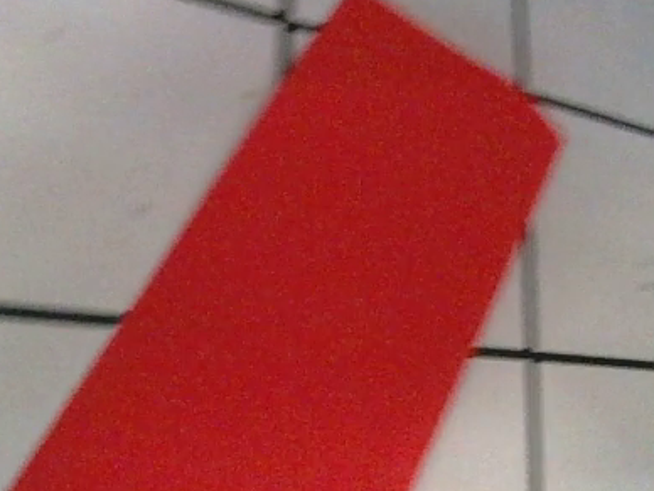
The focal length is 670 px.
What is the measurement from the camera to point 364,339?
207 millimetres

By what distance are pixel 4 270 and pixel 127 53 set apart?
7.1cm

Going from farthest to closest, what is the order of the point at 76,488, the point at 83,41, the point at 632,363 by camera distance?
the point at 632,363
the point at 83,41
the point at 76,488

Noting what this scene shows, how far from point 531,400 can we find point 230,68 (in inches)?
5.95

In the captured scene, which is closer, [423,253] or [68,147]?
[68,147]

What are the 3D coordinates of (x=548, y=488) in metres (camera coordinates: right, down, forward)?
(0.078, 0.085, 0.231)

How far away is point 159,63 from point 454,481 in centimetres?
15.8

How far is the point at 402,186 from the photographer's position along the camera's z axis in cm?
22.7

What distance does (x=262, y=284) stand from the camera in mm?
195

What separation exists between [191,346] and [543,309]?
13.4 centimetres

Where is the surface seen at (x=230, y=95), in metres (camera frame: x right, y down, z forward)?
(-0.029, -0.045, 0.204)

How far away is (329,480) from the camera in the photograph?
0.627 feet

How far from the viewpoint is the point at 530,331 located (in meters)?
0.242

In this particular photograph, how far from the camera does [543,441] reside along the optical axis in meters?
0.234

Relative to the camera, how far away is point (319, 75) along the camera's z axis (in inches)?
8.69

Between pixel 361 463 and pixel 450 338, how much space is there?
0.053m

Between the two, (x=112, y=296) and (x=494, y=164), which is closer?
(x=112, y=296)

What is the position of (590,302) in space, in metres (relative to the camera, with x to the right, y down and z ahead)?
(0.100, 0.022, 0.259)

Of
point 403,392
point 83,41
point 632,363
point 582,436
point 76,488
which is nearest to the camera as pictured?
point 76,488

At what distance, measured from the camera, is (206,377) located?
18.0cm

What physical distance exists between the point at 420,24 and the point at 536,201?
77 millimetres

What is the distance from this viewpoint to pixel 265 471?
18.2cm

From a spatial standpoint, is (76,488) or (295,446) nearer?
(76,488)
